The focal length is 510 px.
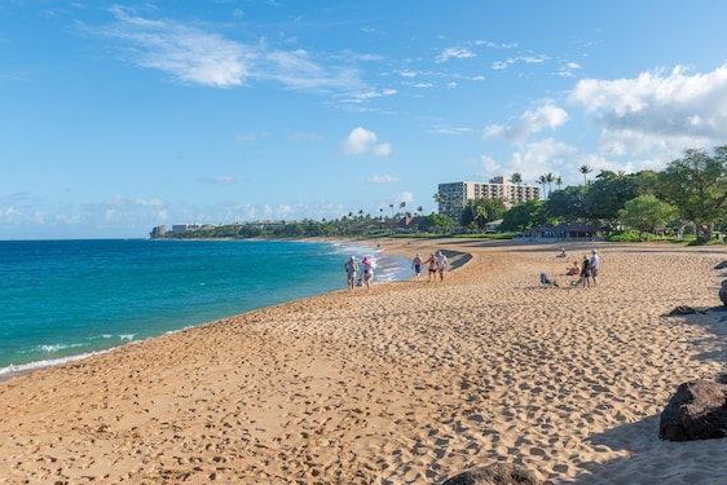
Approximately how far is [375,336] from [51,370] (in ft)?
29.2

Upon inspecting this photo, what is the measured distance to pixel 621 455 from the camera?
5.85 m

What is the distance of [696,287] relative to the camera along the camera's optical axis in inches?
770

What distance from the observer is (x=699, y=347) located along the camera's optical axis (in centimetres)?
1027

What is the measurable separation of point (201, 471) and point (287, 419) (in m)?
1.82

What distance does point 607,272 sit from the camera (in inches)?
1087

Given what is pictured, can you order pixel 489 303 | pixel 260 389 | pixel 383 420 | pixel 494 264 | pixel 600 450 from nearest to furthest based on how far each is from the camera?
pixel 600 450, pixel 383 420, pixel 260 389, pixel 489 303, pixel 494 264

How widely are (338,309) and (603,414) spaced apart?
13.3 m

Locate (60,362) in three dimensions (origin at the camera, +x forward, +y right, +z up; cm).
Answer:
(1582, -920, -365)

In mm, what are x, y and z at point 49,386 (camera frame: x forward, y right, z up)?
(12267, -7363, -3374)

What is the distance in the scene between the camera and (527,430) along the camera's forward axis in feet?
22.8

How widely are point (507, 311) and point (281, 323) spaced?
7.57 m

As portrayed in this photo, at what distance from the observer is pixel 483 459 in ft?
20.6

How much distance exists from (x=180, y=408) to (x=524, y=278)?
69.3 ft

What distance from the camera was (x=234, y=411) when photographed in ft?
29.6

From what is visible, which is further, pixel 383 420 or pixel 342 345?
pixel 342 345

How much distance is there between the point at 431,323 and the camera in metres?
15.3

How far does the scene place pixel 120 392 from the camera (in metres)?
10.9

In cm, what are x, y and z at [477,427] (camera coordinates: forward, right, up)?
(732, 165, -266)

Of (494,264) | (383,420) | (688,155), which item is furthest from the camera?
(688,155)

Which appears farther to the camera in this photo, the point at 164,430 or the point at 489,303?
the point at 489,303

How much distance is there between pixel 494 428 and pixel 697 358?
504cm

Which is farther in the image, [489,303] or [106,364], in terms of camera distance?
[489,303]
